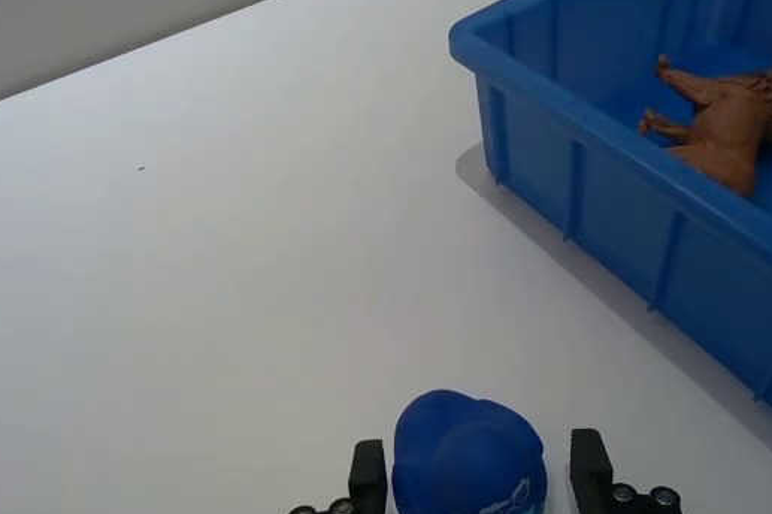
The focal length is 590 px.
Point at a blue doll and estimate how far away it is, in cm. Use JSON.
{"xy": [466, 471], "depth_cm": 15.0}
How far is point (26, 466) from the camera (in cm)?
21.8
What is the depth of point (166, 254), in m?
0.278
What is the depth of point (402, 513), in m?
0.173
